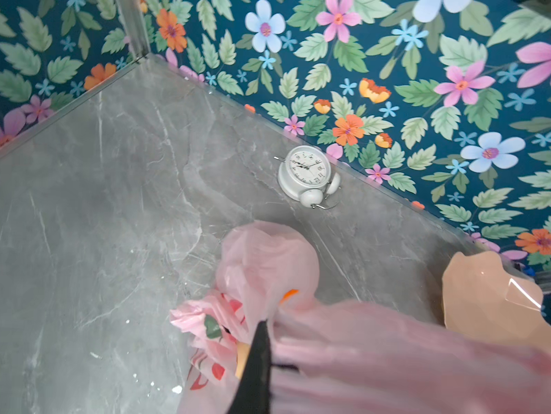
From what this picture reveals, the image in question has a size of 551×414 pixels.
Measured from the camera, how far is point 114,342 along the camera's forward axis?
0.342 meters

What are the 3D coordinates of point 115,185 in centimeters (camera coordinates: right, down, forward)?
(-31.0, -4.0, 43.9)

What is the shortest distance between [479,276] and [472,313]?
7.1 cm

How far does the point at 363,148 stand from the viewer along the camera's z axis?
1.858 feet

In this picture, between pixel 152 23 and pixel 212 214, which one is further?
pixel 152 23

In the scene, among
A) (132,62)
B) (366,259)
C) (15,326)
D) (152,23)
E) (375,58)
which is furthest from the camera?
(132,62)

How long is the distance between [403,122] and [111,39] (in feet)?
2.378

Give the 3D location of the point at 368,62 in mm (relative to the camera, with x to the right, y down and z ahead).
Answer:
(173, -254, 432)

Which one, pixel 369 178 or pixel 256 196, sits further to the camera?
pixel 369 178

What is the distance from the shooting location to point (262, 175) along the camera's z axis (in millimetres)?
527

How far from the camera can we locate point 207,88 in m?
0.619

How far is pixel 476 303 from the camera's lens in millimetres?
503

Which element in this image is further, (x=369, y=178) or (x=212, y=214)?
(x=369, y=178)

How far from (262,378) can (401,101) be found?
520 mm

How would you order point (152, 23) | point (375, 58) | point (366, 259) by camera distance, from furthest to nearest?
point (152, 23) → point (366, 259) → point (375, 58)

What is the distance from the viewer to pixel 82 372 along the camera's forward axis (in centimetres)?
32.0

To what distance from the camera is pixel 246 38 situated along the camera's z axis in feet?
1.628

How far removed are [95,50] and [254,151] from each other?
0.454 meters

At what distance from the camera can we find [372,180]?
0.614 m

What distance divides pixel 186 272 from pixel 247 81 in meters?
0.443

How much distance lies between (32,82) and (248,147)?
0.466 metres

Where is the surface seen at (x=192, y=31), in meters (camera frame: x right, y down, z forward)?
(-0.199, -0.393, 0.538)

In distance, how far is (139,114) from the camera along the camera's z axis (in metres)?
0.520
